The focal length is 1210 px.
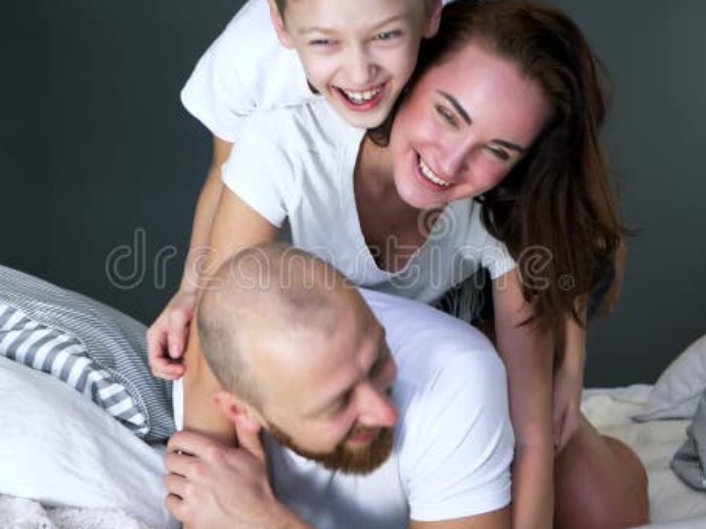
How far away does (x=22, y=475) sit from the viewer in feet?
4.82

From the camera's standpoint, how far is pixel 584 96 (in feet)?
5.35

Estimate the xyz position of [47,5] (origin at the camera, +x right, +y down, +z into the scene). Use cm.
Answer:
(-95, -80, 371)

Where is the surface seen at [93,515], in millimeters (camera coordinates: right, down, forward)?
(-320, 310, 1491)

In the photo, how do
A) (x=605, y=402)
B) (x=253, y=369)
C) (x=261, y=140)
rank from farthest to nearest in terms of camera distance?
1. (x=605, y=402)
2. (x=261, y=140)
3. (x=253, y=369)

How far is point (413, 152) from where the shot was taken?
163cm

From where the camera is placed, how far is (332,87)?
1.63 metres

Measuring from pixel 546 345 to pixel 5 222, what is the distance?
2.46 m

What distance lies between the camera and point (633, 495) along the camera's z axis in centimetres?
195

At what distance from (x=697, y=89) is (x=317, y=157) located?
238cm

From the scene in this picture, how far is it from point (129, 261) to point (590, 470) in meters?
2.27

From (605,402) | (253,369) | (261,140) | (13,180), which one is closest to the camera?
(253,369)

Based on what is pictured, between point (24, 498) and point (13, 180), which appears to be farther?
point (13, 180)

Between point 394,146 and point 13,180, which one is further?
point 13,180

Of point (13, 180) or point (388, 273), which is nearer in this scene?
point (388, 273)

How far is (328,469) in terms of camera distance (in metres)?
1.58

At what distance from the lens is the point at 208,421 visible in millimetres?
1576

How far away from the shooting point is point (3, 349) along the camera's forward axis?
1.73 metres

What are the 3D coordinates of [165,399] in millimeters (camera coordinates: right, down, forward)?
(-277, 199, 1780)

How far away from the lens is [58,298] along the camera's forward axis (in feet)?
6.31

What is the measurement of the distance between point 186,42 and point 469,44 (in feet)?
7.39

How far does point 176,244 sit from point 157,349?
2180 millimetres

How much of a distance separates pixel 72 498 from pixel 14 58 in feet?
8.32
